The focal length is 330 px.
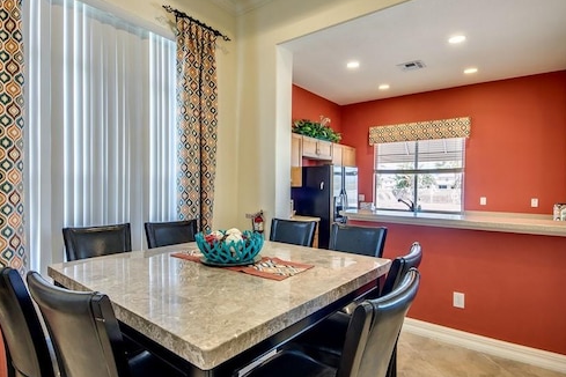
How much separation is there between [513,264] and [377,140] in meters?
3.78

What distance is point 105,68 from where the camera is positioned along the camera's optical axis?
2.60 m

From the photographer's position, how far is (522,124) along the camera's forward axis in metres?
4.83

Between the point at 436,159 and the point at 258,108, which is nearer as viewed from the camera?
the point at 258,108

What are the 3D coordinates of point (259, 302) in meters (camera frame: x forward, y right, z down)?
(1.06, -0.08, 0.37)

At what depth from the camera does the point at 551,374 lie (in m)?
2.31

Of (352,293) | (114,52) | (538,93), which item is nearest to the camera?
(352,293)

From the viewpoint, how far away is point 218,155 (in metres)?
3.47

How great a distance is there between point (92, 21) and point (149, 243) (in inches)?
70.8

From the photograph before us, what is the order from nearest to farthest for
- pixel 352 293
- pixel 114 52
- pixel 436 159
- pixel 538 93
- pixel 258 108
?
pixel 352 293
pixel 114 52
pixel 258 108
pixel 538 93
pixel 436 159

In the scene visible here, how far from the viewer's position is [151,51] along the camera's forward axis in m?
2.92

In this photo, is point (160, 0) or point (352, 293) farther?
point (160, 0)

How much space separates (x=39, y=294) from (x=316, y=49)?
140 inches

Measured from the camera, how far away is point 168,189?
10.0 ft

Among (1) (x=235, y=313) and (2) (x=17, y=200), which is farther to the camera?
(2) (x=17, y=200)

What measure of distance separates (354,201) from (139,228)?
10.1 ft

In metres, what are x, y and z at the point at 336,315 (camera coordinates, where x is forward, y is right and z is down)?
(1.67, 0.27, 0.65)

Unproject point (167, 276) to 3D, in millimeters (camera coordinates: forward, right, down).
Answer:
(1356, -489, 372)

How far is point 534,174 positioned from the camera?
475 centimetres

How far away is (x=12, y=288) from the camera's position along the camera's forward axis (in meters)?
0.98

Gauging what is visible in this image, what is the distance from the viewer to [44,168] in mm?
2230

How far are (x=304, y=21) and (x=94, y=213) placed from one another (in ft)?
8.29

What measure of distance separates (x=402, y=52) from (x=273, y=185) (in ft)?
7.12
